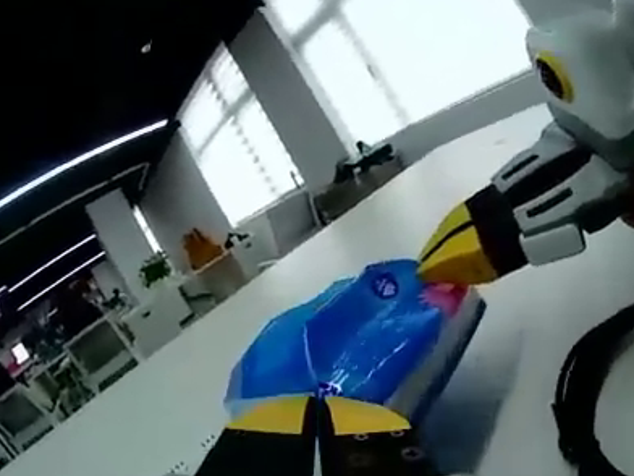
what is distance of the point at (269, 156) to the camera
approx. 3.44 metres

Work out how far the point at (254, 102) is from the camera's viewpoint.
approx. 3.21 metres

Which object, the point at (232, 104) or the point at (342, 153), has more distance to the camera?
the point at (232, 104)

Depth estimate for the point at (296, 122), please.
approx. 2.89 metres

What distance separates the point at (50, 271) from the camera?
approx. 4.23 metres

